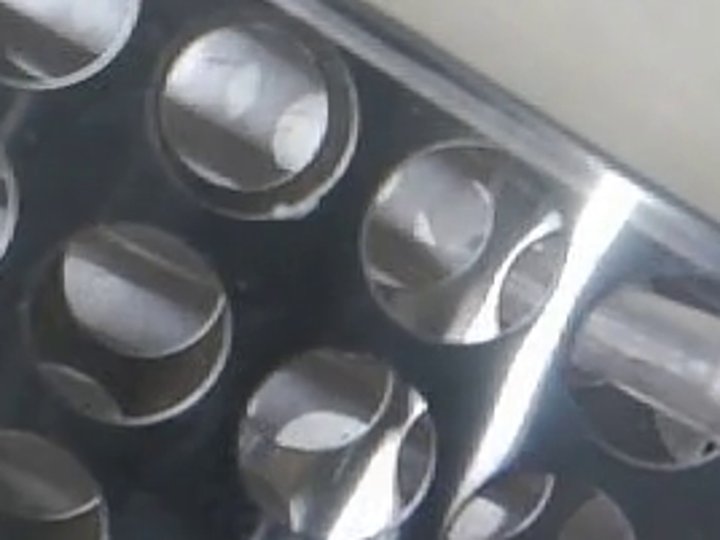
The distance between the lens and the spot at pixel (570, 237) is 5.5 in.
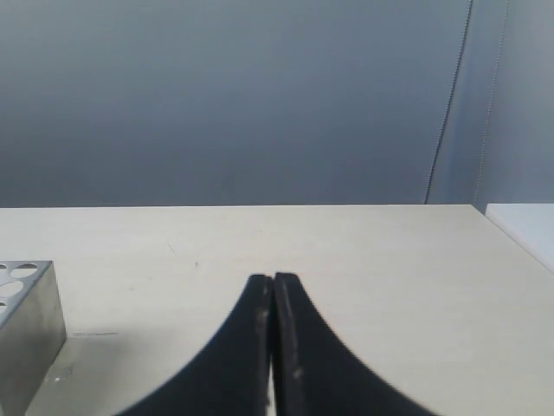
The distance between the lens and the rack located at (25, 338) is 13.3 in.
